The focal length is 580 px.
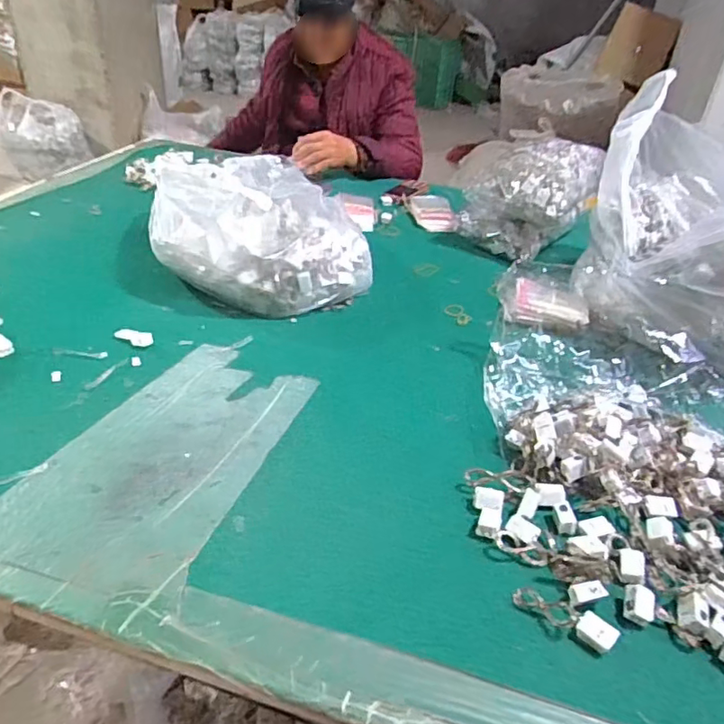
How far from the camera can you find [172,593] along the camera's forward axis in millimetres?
467

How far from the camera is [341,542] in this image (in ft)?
1.737

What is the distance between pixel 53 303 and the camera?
820mm

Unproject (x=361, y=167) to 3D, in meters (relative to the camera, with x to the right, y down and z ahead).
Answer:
(-0.001, -0.465, 1.395)

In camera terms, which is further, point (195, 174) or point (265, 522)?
point (195, 174)

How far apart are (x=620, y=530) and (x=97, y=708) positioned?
2.800 feet

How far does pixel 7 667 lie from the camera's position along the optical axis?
0.977 m

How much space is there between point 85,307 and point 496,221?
2.301 ft

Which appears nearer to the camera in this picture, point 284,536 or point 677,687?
point 677,687

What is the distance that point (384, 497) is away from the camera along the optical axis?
0.583 meters

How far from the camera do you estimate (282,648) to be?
1.434 feet

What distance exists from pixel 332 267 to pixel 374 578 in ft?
1.546

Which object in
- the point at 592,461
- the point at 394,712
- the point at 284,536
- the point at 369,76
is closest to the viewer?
the point at 394,712

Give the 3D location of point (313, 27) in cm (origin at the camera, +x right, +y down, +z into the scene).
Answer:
(-12.3, -85.6, 149.0)

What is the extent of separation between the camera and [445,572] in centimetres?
50.4

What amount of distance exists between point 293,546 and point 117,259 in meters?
0.643

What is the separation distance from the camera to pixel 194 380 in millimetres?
697

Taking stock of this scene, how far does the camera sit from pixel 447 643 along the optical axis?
1.479 feet

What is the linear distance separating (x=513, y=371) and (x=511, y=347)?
33mm

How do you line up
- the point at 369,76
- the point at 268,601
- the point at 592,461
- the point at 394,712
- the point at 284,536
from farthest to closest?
1. the point at 369,76
2. the point at 592,461
3. the point at 284,536
4. the point at 268,601
5. the point at 394,712

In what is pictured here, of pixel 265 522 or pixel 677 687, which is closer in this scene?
pixel 677 687

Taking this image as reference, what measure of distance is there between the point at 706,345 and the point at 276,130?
4.381 feet

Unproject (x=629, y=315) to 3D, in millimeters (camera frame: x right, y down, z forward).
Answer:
(366, -63, 796)
